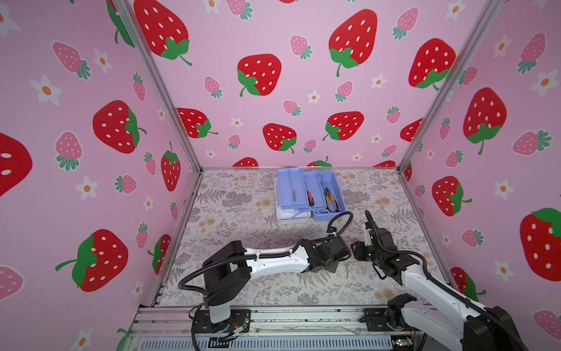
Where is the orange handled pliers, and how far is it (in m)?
(329, 196), 1.091 m
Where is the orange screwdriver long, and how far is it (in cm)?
(310, 196), 100.2 cm
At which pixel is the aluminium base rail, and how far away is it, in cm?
(163, 329), 74.3 cm
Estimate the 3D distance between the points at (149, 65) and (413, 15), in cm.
96.9
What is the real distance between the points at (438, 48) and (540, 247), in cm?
73.8
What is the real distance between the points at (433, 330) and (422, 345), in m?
0.220
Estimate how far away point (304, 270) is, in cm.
58.4
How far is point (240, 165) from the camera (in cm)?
126.8
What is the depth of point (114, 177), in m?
0.688
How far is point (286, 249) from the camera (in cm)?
53.9
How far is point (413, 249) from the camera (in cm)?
93.3
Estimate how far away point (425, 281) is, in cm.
53.8
